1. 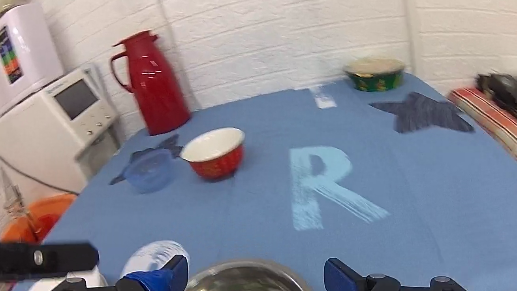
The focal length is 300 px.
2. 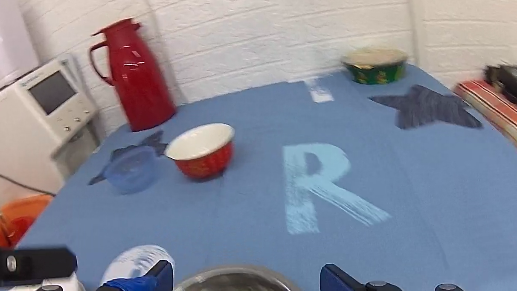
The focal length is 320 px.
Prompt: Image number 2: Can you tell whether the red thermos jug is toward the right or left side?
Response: left

